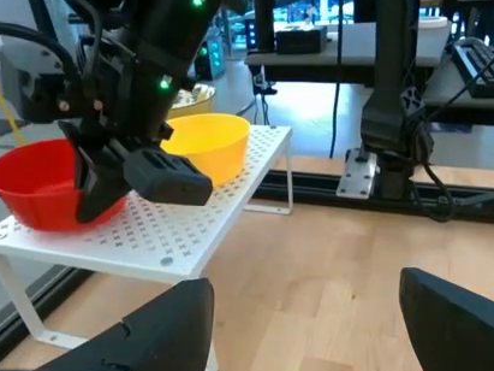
[request] Along the line the hand is pointing, how far ahead of the fingertips does the matt white perforated metal rack at (174,223) lie?
[reply] 22.6 centimetres
[request] Does the extended centerline of the gripper come within 4.7 centimetres of the matt white perforated metal rack at (174,223)? Yes or no?
[reply] no
